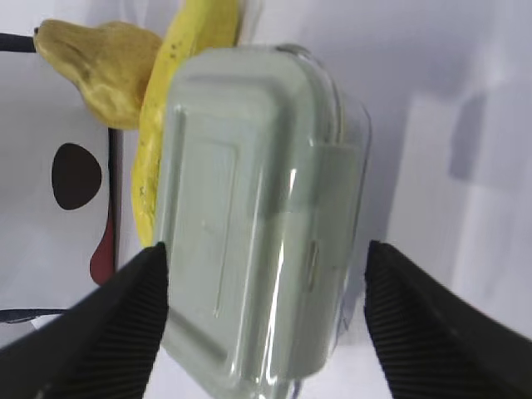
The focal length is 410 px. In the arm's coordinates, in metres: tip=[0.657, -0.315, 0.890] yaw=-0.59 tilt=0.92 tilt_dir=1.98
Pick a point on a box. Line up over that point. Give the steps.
Box: pixel (249, 191)
Where the gripper would land: (334, 256)
Offset right in the image ~ -0.026 m
Offset up in the image ~ 0.024 m
Image right, in the arm's axes = (cos(yaw), sin(yaw)) = (cos(-0.59), sin(-0.59)) = (0.831, -0.556)
Image up, in the arm's axes = (-sin(yaw), cos(yaw)) = (0.556, 0.831)
Move = offset right * image right + offset up * image up = -0.026 * (0.831, -0.556) + 0.024 * (0.556, 0.831) = (-0.008, 0.034) m
New position = tip + move = (0.657, -0.315) + (-0.008, 0.034) = (0.649, -0.281) m
Length of the move = sqrt((-0.008)**2 + 0.034**2) = 0.035 m
Lined up already (within 0.02 m)? 0.035 >= 0.02, so no
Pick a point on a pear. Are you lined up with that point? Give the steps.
Pear: pixel (100, 66)
Where the gripper would land: (334, 256)
Offset right in the image ~ -0.179 m
Offset up in the image ~ 0.105 m
Image right, in the arm's axes = (cos(yaw), sin(yaw)) = (cos(-0.59), sin(-0.59)) = (0.831, -0.556)
Image up, in the arm's axes = (-sin(yaw), cos(yaw)) = (0.556, 0.831)
Move = offset right * image right + offset up * image up = -0.179 * (0.831, -0.556) + 0.105 * (0.556, 0.831) = (-0.090, 0.187) m
New position = tip + move = (0.657, -0.315) + (-0.090, 0.187) = (0.567, -0.128) m
Length of the move = sqrt((-0.090)**2 + 0.187**2) = 0.208 m
Lined up (within 0.02 m)? 0.208 >= 0.02, so no
